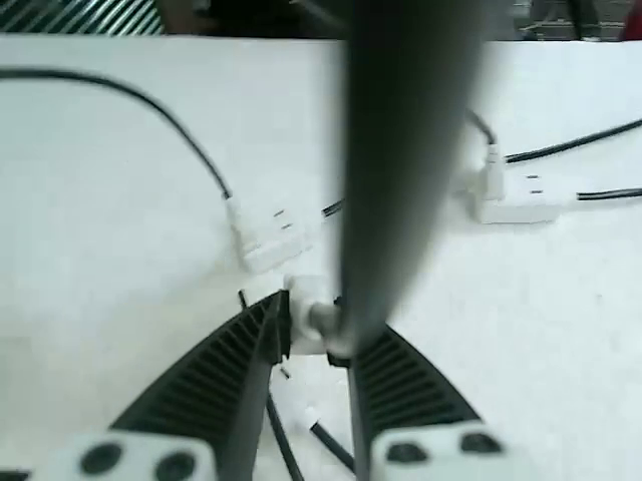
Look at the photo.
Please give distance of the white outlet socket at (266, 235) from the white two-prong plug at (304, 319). 16.9 cm
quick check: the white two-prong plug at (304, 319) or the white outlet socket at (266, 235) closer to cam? the white two-prong plug
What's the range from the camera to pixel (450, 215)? 28.2 cm
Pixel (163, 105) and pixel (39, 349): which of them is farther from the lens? pixel (163, 105)
